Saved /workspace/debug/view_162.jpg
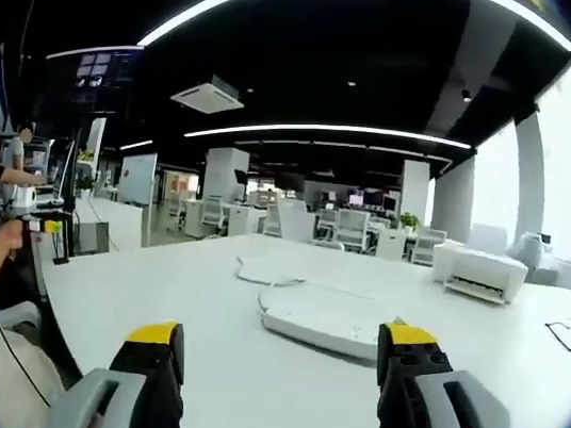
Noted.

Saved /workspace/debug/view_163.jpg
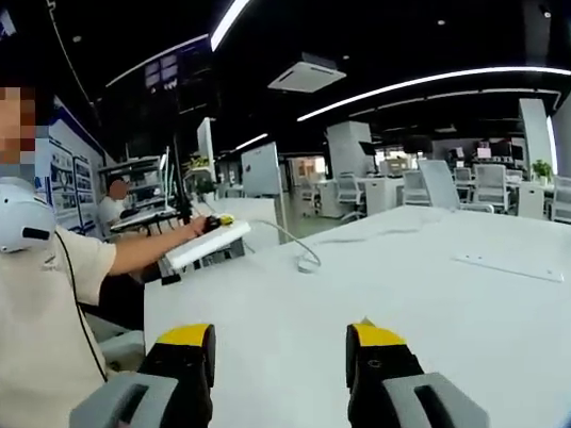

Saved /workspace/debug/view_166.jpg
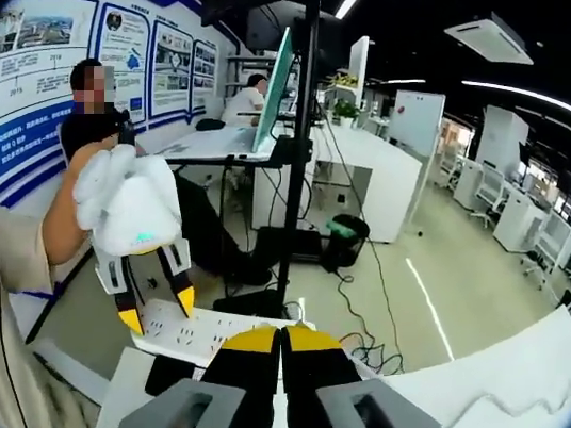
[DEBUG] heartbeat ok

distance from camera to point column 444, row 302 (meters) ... 1.2
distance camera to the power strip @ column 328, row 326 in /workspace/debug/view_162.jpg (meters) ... 0.3
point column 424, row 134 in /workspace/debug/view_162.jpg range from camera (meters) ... 3.6
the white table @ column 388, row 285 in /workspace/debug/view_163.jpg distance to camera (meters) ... 0.4
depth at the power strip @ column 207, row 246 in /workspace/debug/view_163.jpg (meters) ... 0.5
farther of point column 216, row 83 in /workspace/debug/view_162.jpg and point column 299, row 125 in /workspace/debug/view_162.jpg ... point column 299, row 125 in /workspace/debug/view_162.jpg
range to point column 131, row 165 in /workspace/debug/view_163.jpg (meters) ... 4.3
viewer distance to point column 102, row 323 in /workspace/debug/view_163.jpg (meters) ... 0.9
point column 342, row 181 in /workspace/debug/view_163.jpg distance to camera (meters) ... 4.1
